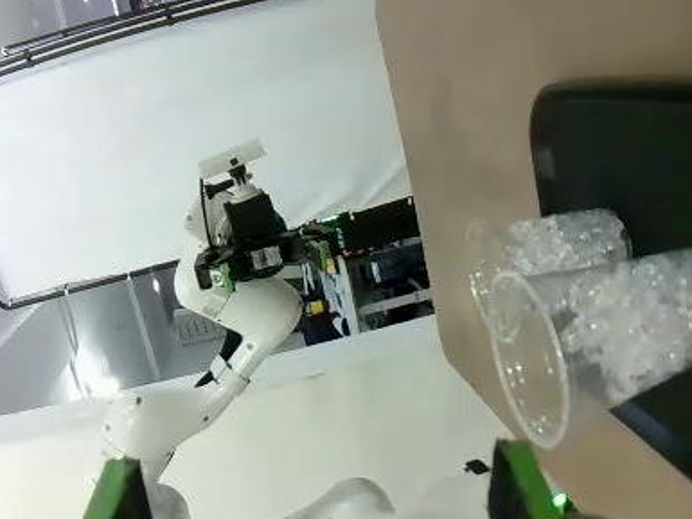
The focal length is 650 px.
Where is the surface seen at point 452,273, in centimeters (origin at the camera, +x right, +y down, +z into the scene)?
(15.1, 2.0, 90.4)

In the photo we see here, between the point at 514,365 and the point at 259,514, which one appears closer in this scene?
the point at 514,365

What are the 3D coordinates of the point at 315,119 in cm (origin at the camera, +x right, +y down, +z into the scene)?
(-10.6, -51.2, 230.9)

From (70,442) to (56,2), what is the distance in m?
4.86

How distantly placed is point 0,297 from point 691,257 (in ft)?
8.35

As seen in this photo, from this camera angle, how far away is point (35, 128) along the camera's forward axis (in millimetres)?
2197

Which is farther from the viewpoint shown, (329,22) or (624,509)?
(329,22)

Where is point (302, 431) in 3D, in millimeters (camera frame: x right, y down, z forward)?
(-126, 530, 1923)

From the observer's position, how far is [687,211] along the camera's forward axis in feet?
1.20

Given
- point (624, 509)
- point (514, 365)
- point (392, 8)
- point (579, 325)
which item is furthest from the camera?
point (392, 8)

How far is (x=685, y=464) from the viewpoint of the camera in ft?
1.31

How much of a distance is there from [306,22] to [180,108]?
0.56 meters

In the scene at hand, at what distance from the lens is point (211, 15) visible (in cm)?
219.2

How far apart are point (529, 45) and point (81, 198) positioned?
6.900 feet

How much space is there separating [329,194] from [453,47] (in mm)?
1709

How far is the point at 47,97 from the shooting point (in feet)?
7.16

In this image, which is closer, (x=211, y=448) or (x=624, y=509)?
(x=624, y=509)

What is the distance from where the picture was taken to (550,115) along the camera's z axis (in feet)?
1.66

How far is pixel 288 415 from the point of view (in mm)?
1909

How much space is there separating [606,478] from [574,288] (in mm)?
354

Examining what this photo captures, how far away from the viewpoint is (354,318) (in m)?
3.01

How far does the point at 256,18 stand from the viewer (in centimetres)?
221.1

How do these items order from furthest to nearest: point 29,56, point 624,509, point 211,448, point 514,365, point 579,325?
1. point 29,56
2. point 211,448
3. point 624,509
4. point 514,365
5. point 579,325
